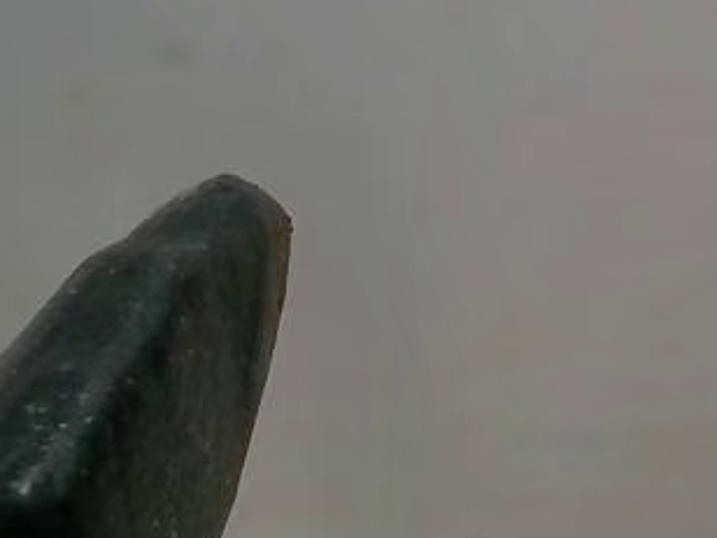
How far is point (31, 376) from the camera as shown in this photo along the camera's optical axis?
0.224ft

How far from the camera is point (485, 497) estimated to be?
2.774 feet

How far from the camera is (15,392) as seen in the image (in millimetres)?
67

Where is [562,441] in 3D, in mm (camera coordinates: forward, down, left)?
(801, 145, -173)

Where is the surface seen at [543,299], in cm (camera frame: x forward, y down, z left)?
(73.5, 2.3, -14.5)

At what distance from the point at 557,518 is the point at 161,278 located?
82.7 centimetres

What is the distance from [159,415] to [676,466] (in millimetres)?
798

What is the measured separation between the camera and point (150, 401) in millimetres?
70

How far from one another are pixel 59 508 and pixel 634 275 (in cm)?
69.1

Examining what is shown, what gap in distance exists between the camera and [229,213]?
0.301 feet

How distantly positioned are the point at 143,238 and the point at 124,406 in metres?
0.021

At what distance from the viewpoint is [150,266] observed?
0.257 ft

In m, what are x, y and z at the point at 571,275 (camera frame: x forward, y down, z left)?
(0.721, 0.005, -0.165)

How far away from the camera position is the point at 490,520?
0.861 metres

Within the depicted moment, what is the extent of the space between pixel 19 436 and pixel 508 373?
2.388ft

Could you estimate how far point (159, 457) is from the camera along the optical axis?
0.237ft

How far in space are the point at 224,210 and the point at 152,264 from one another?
0.048ft

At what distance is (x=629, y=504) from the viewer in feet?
2.721
